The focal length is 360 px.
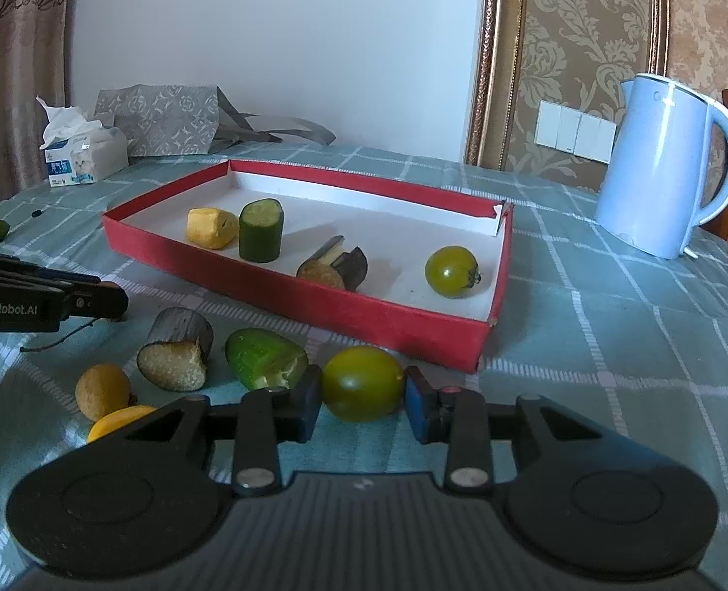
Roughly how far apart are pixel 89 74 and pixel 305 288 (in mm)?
1230

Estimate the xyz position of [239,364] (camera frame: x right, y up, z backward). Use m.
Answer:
(-0.055, -0.031, -0.154)

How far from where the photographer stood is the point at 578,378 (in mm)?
188

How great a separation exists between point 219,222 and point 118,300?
4.17 inches

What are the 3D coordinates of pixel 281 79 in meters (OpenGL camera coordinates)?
(-0.190, 0.495, -0.719)

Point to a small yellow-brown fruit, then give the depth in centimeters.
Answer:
[102, 388], 13.0 centimeters

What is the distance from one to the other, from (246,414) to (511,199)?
45.8cm

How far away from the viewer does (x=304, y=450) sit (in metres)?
0.145

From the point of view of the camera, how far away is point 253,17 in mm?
641

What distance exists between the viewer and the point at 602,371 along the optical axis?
0.193 meters

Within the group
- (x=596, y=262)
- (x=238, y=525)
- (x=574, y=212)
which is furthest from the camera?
(x=574, y=212)

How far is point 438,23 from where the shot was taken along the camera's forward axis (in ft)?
1.950

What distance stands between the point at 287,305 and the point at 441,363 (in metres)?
0.093

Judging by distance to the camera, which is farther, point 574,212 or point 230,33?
point 230,33

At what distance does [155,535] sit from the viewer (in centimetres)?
3.8

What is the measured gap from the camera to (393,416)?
0.538 ft

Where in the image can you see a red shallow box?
[325,312]

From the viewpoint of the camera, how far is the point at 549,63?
519 millimetres

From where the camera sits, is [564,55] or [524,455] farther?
[564,55]
